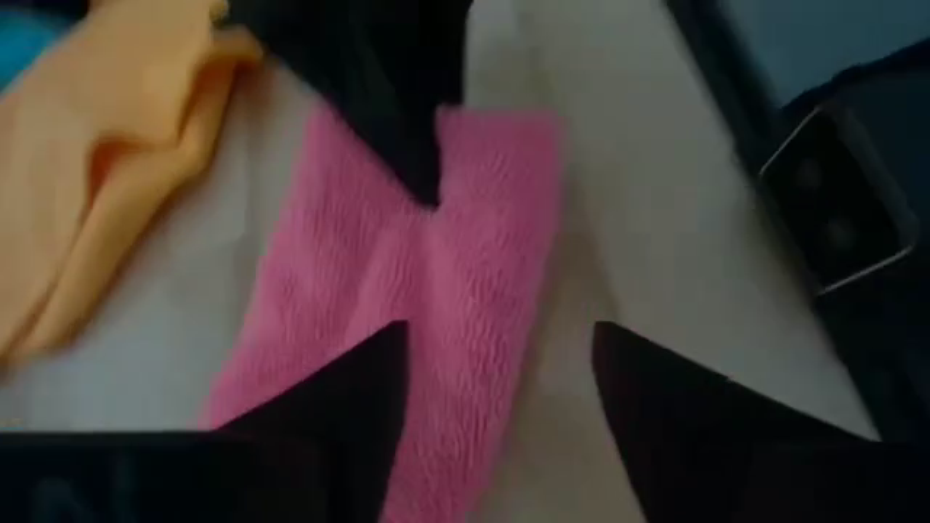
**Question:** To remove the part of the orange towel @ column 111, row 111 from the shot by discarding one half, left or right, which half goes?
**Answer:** left

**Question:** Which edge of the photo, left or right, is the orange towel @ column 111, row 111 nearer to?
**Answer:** left

